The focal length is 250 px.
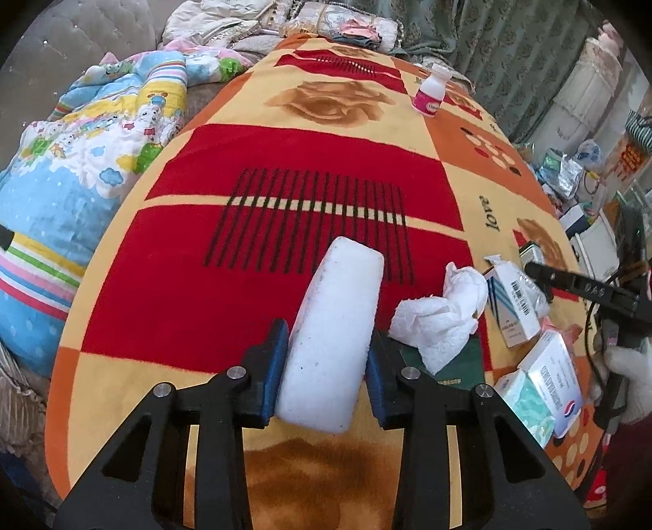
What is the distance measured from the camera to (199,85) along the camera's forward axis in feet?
1.789

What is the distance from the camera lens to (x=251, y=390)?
0.072m

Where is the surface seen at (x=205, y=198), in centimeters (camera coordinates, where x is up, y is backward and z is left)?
(5.5, -18.5, 9.6)

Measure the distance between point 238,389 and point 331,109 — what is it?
1.127 ft

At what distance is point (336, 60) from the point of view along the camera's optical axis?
1.486 feet

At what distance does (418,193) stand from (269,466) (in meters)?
0.264

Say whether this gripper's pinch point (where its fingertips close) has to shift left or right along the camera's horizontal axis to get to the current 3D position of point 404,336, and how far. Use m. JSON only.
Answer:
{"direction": "right", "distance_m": 0.048}

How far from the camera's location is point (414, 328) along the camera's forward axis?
0.134 metres

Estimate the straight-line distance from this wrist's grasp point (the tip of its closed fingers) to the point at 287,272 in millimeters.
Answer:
53

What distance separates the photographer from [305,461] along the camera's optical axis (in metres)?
0.109

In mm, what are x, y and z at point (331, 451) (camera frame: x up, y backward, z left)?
(-105, -114, -5)

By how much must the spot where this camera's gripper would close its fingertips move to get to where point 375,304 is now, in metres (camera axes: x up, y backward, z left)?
(0.017, 0.016, -0.025)

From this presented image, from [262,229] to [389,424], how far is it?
152 mm

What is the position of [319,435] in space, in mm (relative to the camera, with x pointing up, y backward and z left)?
(-95, -119, 2)

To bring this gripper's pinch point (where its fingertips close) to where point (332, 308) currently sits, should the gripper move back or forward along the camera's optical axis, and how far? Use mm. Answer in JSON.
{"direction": "back", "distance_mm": 22}

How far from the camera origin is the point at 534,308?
0.160 meters

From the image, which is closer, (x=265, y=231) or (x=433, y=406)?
(x=433, y=406)

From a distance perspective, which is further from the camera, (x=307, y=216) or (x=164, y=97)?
(x=164, y=97)

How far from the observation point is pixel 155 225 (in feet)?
0.539

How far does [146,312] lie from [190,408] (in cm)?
10.1

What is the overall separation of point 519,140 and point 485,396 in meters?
2.720

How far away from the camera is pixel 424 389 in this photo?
0.069 metres

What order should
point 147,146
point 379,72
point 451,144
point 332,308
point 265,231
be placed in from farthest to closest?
point 379,72 → point 147,146 → point 451,144 → point 265,231 → point 332,308

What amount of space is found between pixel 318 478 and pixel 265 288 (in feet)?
0.404

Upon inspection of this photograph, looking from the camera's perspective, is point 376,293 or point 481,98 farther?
point 481,98

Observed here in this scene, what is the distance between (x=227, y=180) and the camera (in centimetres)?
19.9

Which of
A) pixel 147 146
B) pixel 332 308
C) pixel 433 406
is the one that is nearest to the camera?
pixel 433 406
